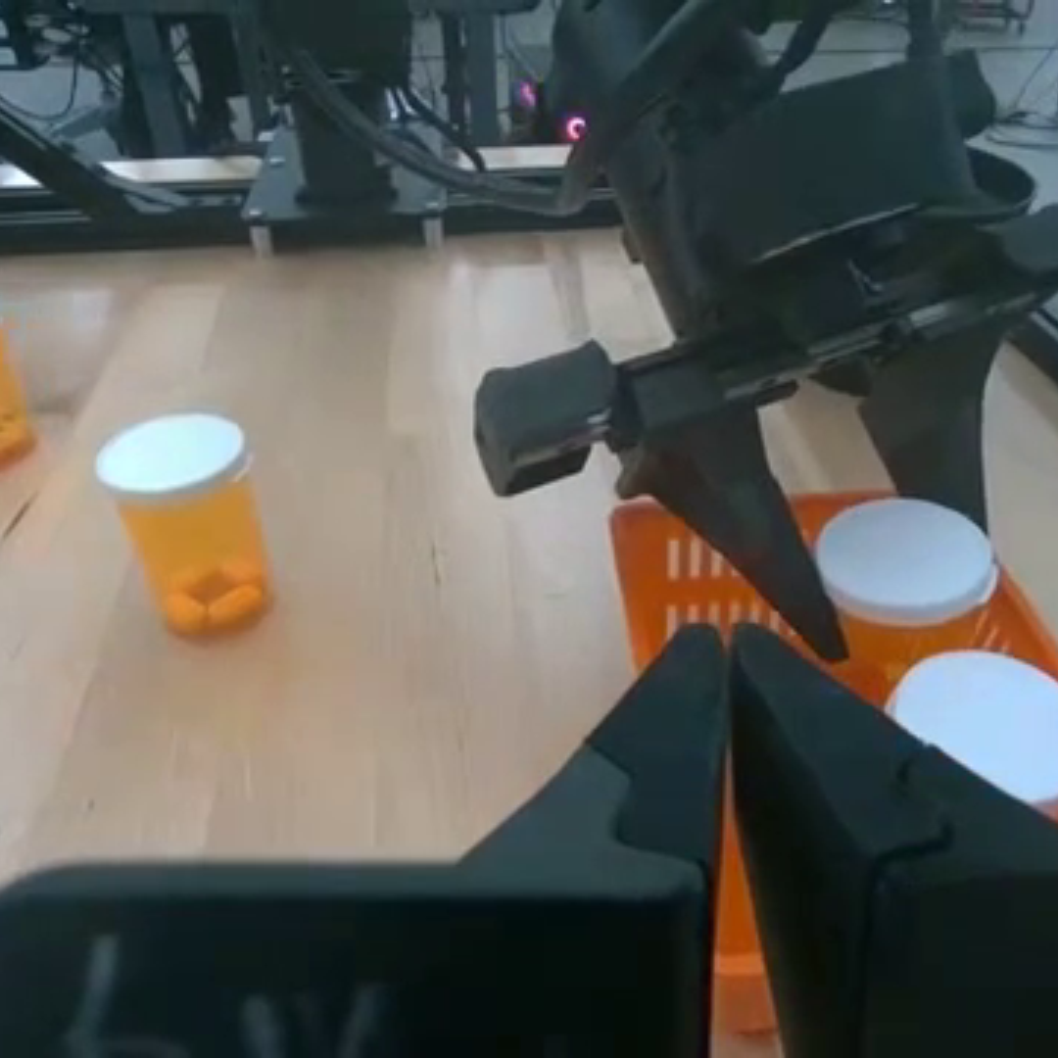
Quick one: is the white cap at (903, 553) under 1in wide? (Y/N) N
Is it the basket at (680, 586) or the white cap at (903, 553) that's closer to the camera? white cap
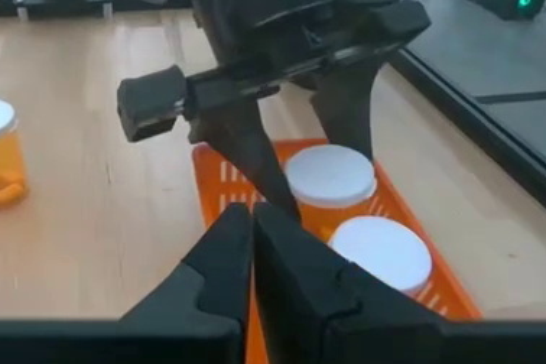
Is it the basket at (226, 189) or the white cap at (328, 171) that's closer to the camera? white cap
